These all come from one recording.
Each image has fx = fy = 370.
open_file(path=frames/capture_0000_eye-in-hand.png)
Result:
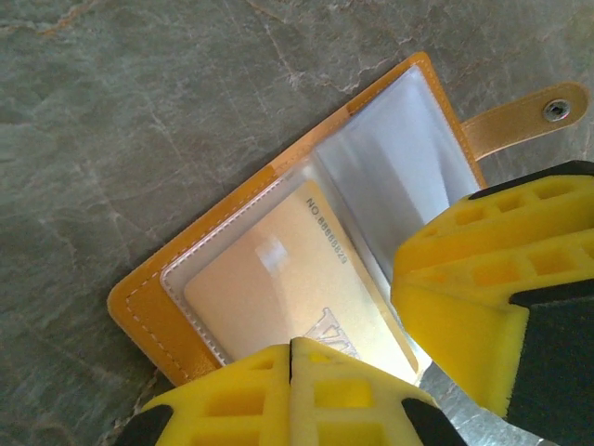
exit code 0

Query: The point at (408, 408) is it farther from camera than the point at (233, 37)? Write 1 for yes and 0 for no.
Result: 0
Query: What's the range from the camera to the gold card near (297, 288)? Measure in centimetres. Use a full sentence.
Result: The depth of the gold card near (297, 288) is 10.7 cm.
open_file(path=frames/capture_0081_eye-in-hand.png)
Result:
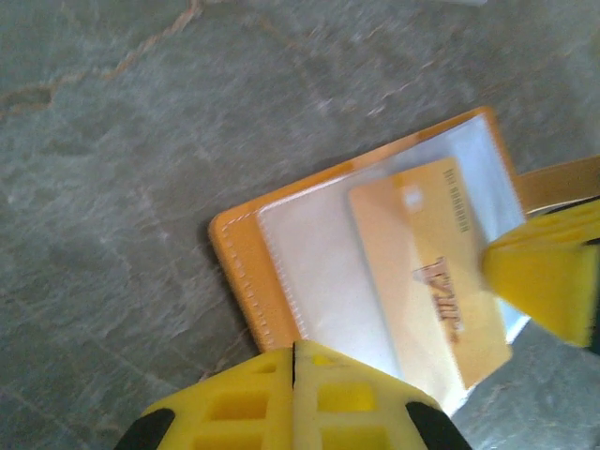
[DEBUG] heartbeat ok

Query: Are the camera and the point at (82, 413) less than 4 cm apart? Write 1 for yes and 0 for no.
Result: 0
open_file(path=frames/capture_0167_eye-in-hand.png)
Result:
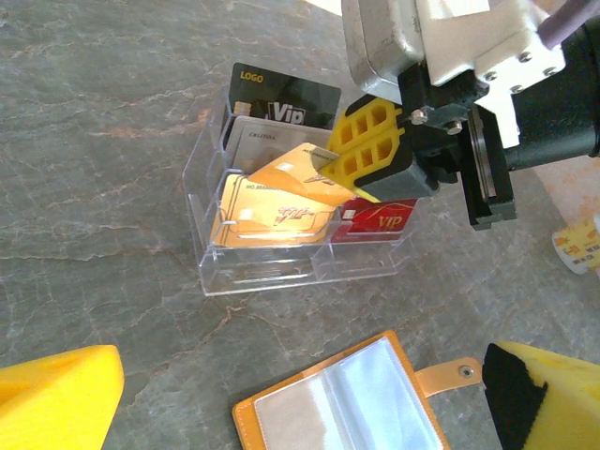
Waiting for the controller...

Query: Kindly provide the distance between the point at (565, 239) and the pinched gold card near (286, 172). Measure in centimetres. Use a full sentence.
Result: The straight-line distance between the point at (565, 239) and the pinched gold card near (286, 172) is 54.9 cm.
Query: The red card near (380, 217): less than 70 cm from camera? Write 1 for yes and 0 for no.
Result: 1
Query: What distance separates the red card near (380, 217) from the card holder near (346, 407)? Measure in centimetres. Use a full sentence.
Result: Between the red card near (380, 217) and the card holder near (346, 407), the distance is 15.4 cm.
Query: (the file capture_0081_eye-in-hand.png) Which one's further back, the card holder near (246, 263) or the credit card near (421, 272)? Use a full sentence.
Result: Seen from the camera, of the card holder near (246, 263) and the credit card near (421, 272) the further one is the credit card.
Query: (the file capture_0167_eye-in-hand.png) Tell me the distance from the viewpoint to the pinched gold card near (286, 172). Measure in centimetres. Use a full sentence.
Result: The z-distance from the camera to the pinched gold card near (286, 172) is 22.6 cm.
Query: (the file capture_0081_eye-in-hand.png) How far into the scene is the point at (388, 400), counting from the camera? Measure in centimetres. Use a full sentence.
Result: In camera coordinates, the point at (388, 400) has a depth of 6.4 cm.
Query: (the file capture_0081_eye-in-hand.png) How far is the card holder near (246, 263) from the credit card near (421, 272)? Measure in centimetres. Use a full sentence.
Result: A straight line from the card holder near (246, 263) to the credit card near (421, 272) would be 6.6 cm long.
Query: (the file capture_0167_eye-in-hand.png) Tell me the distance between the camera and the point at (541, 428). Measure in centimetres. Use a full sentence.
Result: The distance between the lens and the point at (541, 428) is 7.2 cm.
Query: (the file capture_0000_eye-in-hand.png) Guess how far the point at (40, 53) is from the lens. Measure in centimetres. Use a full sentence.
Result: The depth at the point at (40, 53) is 8.2 cm.
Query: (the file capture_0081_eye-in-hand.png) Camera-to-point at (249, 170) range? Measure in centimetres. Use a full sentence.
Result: The point at (249, 170) is at a depth of 11.4 cm.
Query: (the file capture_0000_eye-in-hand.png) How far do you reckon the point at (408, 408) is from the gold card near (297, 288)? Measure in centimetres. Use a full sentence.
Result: The segment joining the point at (408, 408) and the gold card near (297, 288) has a length of 5.2 cm.
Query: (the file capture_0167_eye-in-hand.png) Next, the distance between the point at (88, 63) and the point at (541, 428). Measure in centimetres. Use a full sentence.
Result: The point at (88, 63) and the point at (541, 428) are 36.6 cm apart.
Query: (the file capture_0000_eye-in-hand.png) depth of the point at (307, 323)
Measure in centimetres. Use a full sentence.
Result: The estimated depth of the point at (307, 323) from the camera is 10.8 cm.
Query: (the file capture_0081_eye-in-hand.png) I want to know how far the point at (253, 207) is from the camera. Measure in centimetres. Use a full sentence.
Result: Relative to the camera, the point at (253, 207) sits at a depth of 10.8 cm.
